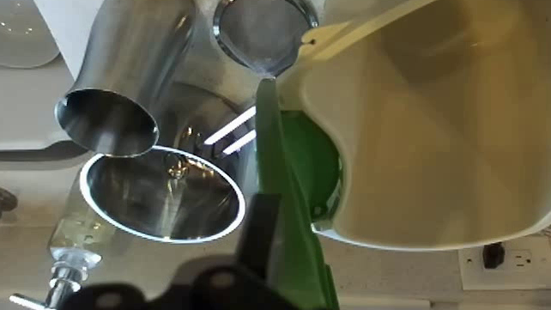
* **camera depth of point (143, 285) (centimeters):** 84.9
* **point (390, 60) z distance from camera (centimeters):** 59.5
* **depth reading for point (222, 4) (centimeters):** 59.6
